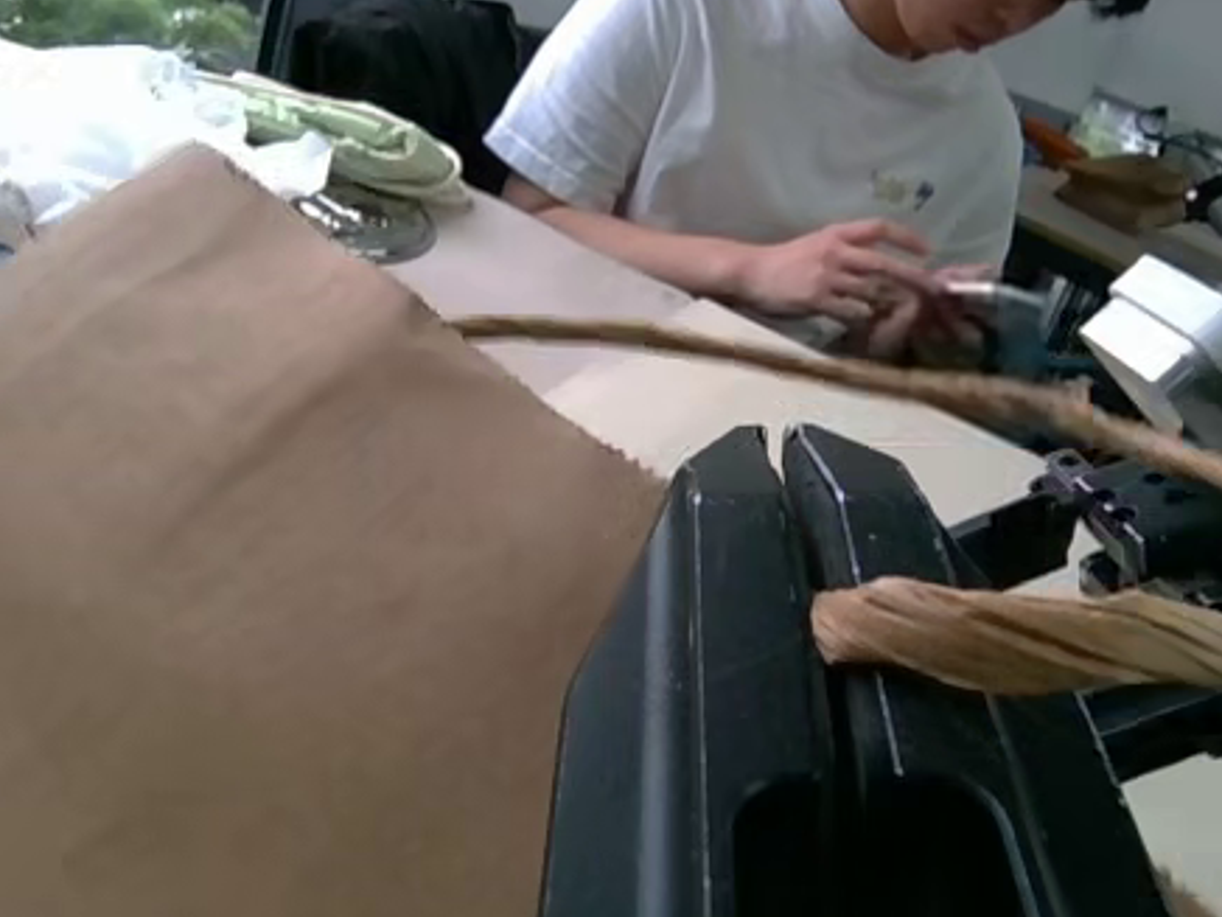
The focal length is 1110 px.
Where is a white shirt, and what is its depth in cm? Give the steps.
Position in the image: (704, 96)
Edges: (541, 51), (1011, 110)
Apparent span = sqrt((1011 - 541)**2 + (110 - 51)**2) = 474 px
Real span ~ 41.9 cm
Distance = focal length * real span / apparent span = 1110 * 41.9 / 474 = 98.1 cm
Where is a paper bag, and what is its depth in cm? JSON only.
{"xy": [206, 584], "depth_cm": 11.2}
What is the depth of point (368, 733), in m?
0.106
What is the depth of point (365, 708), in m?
0.107
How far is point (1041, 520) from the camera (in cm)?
24.8
